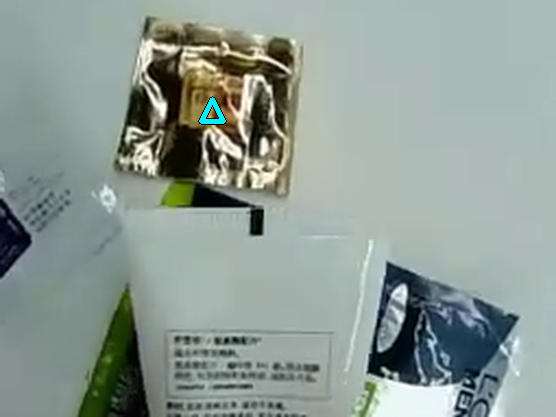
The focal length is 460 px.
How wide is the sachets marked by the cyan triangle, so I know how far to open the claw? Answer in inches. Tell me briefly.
2.5 inches
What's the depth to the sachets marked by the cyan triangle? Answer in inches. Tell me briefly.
Roughly 6.6 inches.
